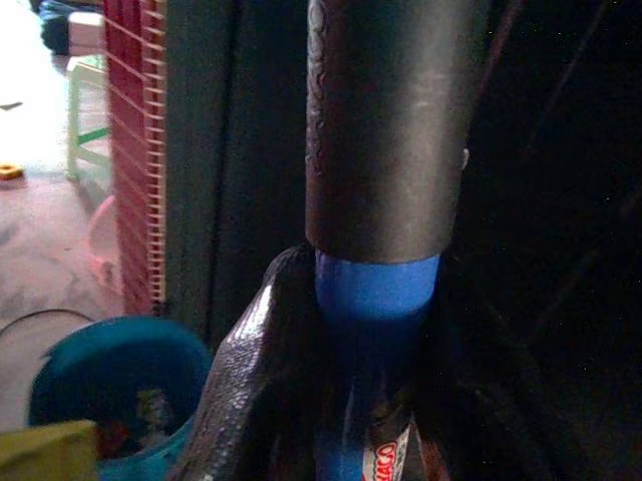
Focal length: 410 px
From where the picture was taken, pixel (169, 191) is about 63.7 centimetres away.
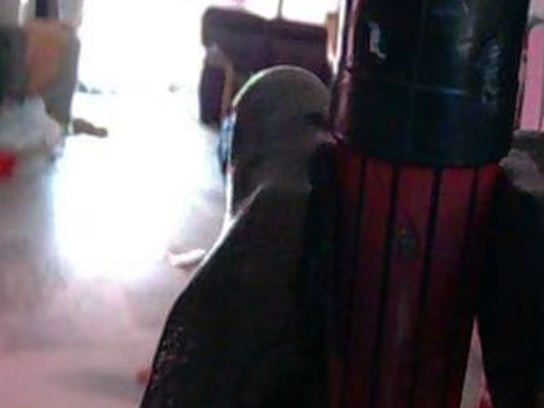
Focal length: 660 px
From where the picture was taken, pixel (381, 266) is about 8.3 centimetres away.
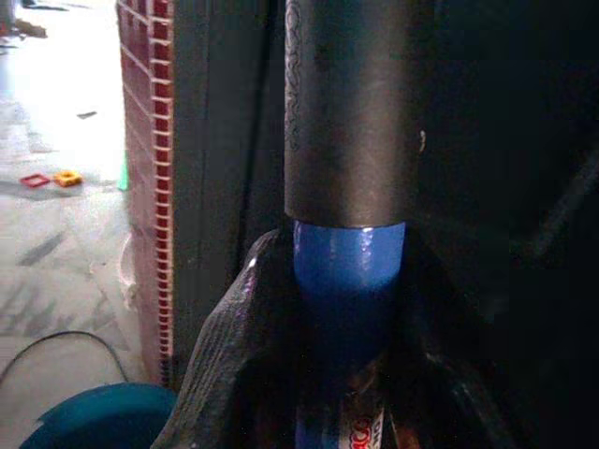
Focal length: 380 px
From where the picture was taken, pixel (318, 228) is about 6.2 centimetres away.
